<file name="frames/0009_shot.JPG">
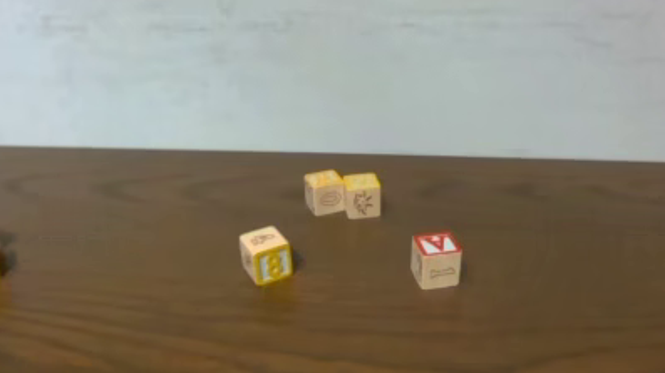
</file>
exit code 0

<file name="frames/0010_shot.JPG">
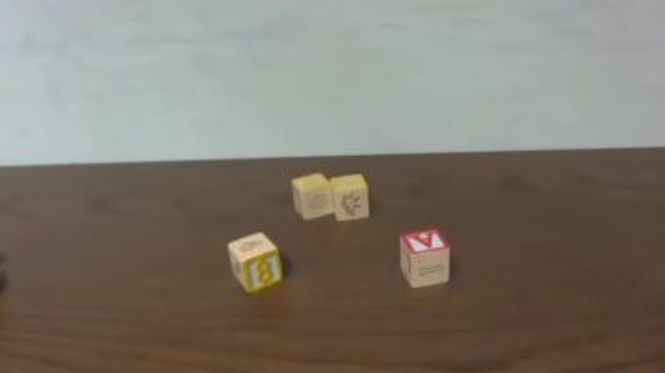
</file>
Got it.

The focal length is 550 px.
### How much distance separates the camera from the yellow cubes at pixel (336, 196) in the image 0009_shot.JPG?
I'd estimate 19.1 inches.

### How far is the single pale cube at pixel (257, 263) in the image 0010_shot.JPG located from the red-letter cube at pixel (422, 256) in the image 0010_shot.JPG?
~4.8 inches

